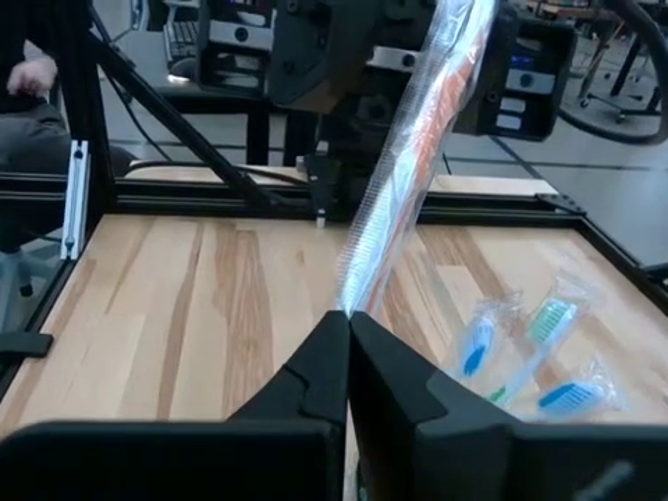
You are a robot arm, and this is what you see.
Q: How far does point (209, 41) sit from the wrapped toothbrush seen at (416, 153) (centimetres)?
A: Looks like 14.1 cm.
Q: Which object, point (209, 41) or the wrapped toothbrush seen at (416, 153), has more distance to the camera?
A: Point (209, 41) is deeper.
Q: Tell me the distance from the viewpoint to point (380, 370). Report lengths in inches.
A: Around 2.9 in.
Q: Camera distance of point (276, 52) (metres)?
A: 0.204 m or so.
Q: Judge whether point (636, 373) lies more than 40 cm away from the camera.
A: Yes.
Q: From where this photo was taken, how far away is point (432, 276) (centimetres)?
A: 59.4 cm from the camera.
